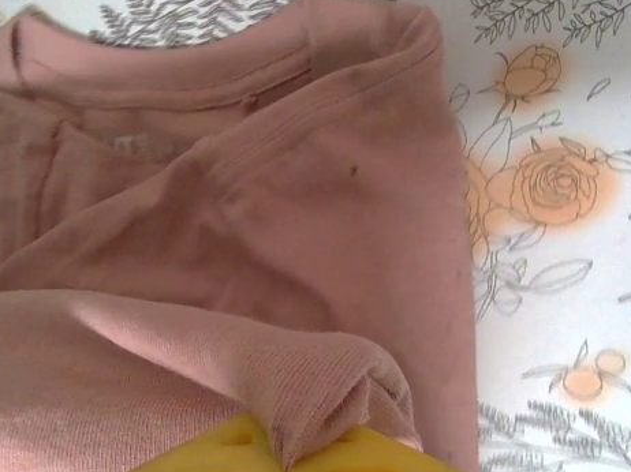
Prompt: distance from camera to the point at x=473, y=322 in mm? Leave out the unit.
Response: 192

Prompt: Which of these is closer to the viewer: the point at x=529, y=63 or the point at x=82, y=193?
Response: point at x=529, y=63

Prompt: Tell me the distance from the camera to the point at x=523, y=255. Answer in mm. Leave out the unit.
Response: 189

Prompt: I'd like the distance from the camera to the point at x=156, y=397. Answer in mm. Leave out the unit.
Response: 125

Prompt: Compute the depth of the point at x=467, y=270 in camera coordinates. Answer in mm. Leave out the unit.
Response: 191

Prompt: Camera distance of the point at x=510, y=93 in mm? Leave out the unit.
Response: 189

